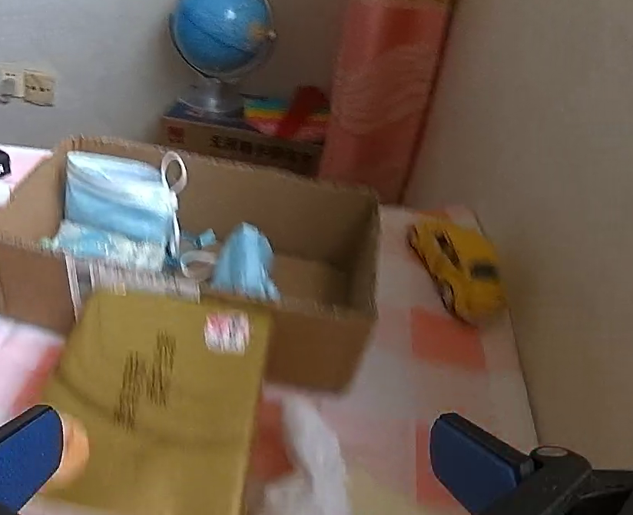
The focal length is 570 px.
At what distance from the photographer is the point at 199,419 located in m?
0.224

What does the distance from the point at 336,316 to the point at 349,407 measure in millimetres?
67

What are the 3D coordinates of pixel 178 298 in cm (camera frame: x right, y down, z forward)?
(-7.0, 2.1, 28.3)

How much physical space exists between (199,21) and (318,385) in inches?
35.20

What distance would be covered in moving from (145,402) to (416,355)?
0.203 m

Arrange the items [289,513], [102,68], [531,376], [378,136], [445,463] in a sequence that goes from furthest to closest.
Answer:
[102,68] > [378,136] > [531,376] > [289,513] > [445,463]

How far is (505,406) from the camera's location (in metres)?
0.349

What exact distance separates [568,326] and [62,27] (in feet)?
4.295

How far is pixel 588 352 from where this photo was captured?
30.6 cm

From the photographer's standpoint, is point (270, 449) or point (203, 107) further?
point (203, 107)

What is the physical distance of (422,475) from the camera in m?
0.292

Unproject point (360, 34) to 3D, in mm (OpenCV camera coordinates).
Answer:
(72, -335, 819)

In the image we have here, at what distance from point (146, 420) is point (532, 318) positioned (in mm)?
284

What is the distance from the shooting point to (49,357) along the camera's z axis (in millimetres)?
309

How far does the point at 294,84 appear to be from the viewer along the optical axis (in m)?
1.285

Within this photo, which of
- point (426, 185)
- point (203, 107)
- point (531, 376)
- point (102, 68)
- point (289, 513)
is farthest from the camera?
point (102, 68)

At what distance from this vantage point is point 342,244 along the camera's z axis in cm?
41.7

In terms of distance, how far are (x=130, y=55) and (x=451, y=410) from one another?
3.929 feet

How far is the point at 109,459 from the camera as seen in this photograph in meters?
0.198

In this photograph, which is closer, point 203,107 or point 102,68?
point 203,107

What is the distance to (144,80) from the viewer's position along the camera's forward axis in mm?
1282

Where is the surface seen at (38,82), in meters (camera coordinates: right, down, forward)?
(-0.697, -0.456, 1.288)

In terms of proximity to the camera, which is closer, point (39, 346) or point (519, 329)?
point (39, 346)
